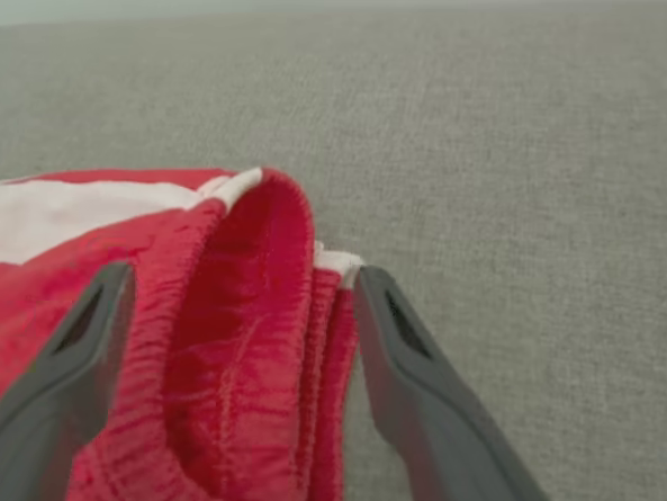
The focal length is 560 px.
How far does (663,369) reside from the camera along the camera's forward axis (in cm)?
16.1

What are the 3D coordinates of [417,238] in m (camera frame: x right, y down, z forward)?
(0.028, -0.004, 0.195)

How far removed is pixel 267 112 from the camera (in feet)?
0.827

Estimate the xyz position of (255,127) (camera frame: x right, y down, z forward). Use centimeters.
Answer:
(-3.5, -5.5, 24.6)

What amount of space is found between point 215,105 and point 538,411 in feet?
0.616

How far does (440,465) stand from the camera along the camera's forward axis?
7.5 centimetres

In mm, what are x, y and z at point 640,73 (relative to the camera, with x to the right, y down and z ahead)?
(124, -72, 239)

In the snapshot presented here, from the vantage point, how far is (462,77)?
0.824 ft

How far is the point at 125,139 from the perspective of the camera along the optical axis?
0.818ft

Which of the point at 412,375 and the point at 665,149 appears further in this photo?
the point at 665,149

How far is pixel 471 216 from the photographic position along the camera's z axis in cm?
19.8

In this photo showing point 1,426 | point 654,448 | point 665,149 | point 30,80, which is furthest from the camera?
point 30,80

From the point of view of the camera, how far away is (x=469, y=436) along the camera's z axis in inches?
3.03

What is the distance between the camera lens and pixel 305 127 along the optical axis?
242 millimetres

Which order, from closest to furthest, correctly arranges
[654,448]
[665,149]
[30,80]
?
[654,448], [665,149], [30,80]

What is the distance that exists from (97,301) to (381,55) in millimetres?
219

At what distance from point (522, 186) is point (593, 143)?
1.36 inches

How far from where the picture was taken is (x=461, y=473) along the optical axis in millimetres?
73

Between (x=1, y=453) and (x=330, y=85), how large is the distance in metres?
0.226

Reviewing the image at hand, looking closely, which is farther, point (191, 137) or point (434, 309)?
point (191, 137)

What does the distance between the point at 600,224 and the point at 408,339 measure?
4.78 inches

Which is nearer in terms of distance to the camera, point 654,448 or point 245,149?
point 654,448

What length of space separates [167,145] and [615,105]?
0.606 ft
